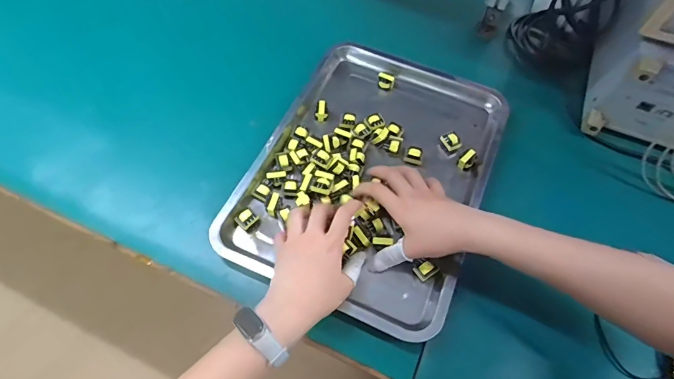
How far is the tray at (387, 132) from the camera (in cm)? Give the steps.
Edges: (450, 74), (344, 314)
Physical size ≈ 36.3 cm
Size in the image = √((450 − 344)² + (314 − 74)²) = 262 px
Focal length ≈ 390 px
Distance = focal length × physical size ÷ size in the image = 390 × 36.3 ÷ 262 = 54.0 cm
